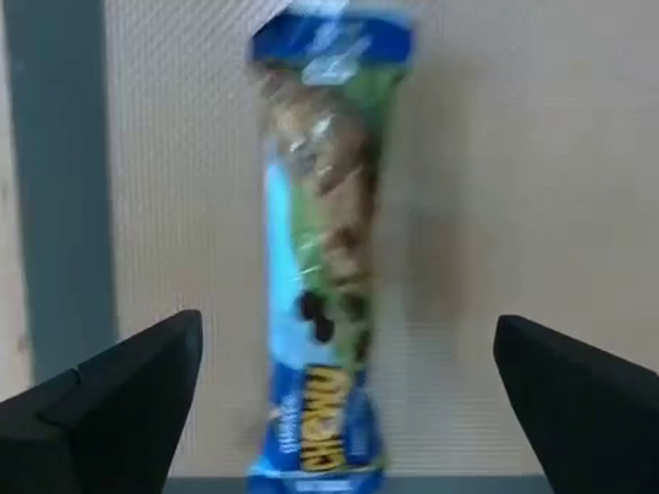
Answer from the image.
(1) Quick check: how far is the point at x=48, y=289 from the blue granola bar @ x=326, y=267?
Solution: approximately 88 mm
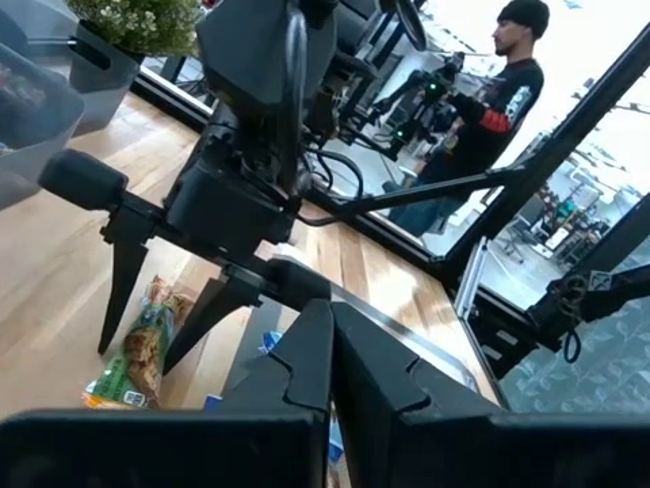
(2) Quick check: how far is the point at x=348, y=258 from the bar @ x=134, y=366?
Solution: approximately 450 mm
